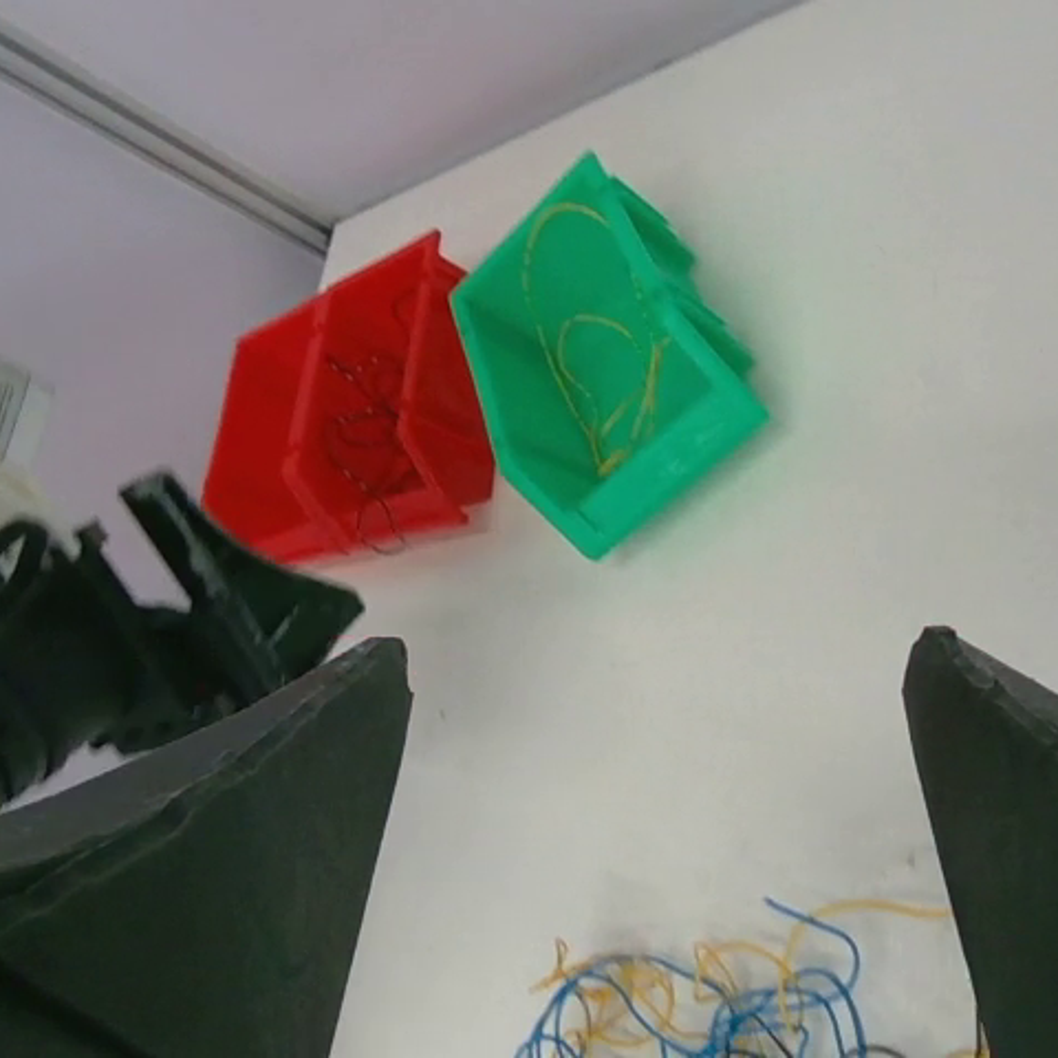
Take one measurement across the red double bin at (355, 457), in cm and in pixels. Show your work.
Physical size: about 18.0 cm
Edges: (318, 295), (360, 550)
Size in the image = sqrt((360 - 318)^2 + (550 - 295)^2) = 258 px
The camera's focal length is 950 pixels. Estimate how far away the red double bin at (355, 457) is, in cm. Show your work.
Depth = focal length * physical size / size in the image = 950 * 18.0 / 258 = 66.3 cm
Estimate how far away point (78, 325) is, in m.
0.739
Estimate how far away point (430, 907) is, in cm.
52.7
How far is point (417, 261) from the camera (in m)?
0.602
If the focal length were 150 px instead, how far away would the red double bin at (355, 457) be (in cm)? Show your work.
Depth = focal length * physical size / size in the image = 150 * 18.0 / 258 = 10.5 cm
